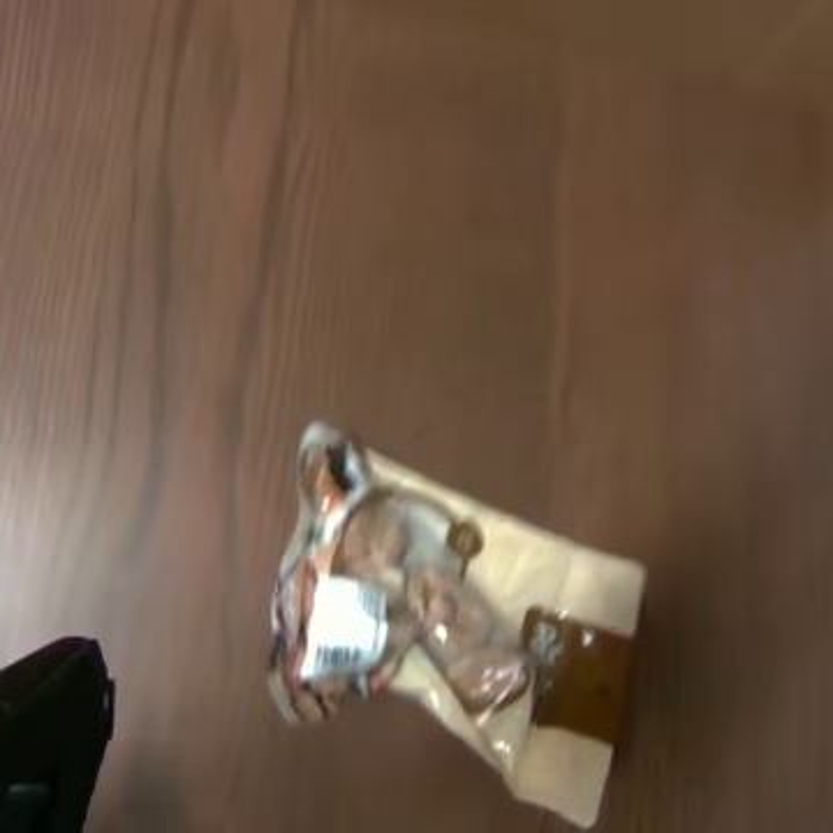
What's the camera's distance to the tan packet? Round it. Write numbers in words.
Sixteen inches
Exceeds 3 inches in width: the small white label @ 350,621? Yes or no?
No
